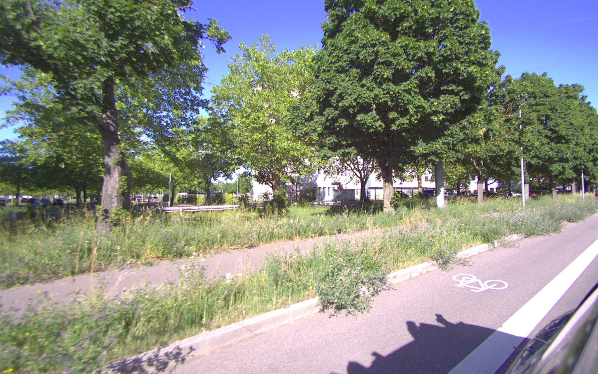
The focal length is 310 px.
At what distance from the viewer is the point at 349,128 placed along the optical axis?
13.4 metres

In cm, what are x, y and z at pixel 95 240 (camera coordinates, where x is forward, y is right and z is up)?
(647, -418, -114)

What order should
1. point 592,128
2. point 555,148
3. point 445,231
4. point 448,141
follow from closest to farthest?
point 445,231, point 448,141, point 555,148, point 592,128

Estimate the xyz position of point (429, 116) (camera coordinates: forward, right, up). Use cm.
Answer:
(1227, 536, 255)

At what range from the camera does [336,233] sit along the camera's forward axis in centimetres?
999

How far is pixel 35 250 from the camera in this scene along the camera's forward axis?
18.1 feet

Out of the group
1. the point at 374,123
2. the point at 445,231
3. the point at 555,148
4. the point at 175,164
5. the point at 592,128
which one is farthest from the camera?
the point at 592,128

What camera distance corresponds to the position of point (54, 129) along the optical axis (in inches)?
607

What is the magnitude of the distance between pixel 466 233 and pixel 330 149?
292 inches

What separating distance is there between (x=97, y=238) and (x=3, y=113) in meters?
15.8

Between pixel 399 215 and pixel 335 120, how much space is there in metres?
4.80

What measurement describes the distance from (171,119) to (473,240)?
709 inches

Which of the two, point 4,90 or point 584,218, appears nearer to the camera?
point 584,218

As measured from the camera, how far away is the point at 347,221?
10.9 m

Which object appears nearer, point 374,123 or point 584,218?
point 374,123

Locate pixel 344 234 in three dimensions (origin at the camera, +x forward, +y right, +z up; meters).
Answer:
(9.81, 1.57, -1.56)

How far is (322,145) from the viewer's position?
14.5 m

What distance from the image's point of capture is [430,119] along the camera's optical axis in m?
13.7

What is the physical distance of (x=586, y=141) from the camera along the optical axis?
26.7 metres

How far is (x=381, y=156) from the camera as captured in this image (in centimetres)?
1449

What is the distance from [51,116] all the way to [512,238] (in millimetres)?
19229

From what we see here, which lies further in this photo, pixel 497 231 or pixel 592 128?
pixel 592 128

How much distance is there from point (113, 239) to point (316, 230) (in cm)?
557
